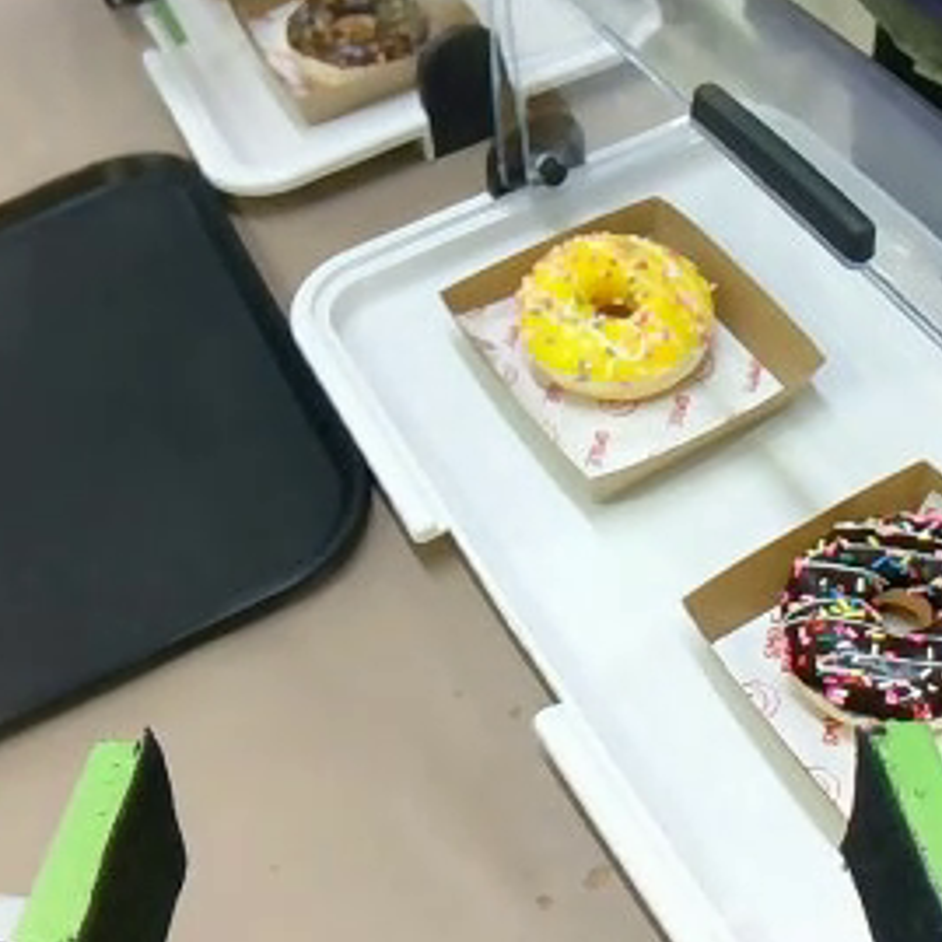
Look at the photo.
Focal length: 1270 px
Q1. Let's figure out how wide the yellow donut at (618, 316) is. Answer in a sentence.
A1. For the yellow donut at (618, 316), the width is 8.9 centimeters.

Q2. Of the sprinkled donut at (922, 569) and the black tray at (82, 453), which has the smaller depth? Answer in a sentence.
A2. Checking the sprinkled donut at (922, 569) against the black tray at (82, 453), the one with less depth is the sprinkled donut.

